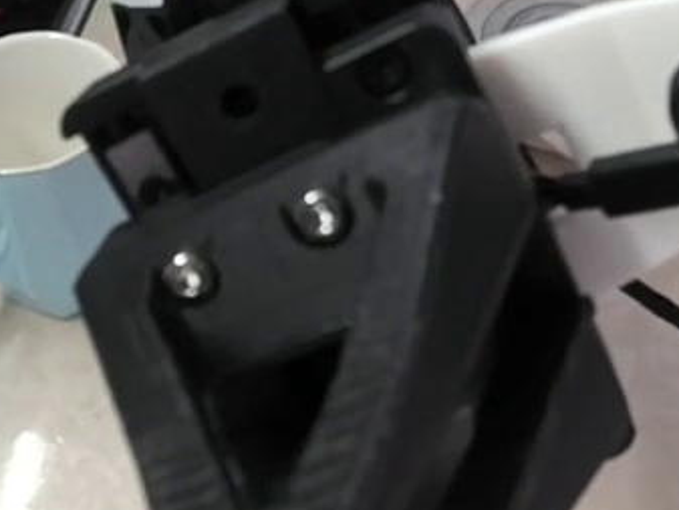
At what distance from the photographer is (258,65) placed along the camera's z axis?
148mm

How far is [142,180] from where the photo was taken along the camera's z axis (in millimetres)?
163

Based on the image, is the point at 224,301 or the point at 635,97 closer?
the point at 224,301

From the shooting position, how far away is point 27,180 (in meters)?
0.379

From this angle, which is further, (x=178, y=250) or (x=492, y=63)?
(x=492, y=63)

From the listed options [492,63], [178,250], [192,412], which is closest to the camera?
[192,412]

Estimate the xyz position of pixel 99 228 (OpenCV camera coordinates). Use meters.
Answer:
(-0.099, -0.010, 0.418)

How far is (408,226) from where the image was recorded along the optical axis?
0.402ft

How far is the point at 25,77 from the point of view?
431 mm

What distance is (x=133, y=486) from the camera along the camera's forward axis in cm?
41.8

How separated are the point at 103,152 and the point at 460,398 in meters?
0.076

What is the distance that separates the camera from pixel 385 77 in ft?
0.472

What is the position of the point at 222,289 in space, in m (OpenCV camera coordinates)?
(-0.016, 0.005, 0.140)

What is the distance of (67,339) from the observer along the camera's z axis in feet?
1.515

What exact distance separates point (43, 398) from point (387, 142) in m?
0.344

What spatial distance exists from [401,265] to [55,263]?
0.335m

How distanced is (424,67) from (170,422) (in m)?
0.060

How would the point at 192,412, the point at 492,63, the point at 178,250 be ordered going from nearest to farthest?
the point at 192,412 → the point at 178,250 → the point at 492,63

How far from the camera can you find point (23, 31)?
58.5 centimetres

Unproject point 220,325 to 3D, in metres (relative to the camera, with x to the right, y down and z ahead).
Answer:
(-0.016, 0.010, 0.139)

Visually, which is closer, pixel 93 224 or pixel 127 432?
pixel 127 432

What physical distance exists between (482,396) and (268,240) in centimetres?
3.5

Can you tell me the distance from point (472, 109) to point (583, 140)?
0.036 m
